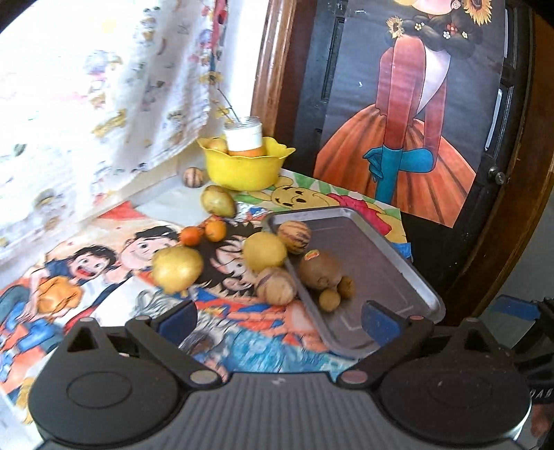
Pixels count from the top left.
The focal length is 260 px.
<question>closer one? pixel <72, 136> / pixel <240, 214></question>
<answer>Pixel <72, 136></answer>
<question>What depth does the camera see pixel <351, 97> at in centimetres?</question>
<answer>73.3 centimetres</answer>
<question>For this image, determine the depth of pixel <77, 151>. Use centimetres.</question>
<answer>23.7 centimetres</answer>
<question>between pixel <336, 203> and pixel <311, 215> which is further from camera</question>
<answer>Pixel <336, 203></answer>
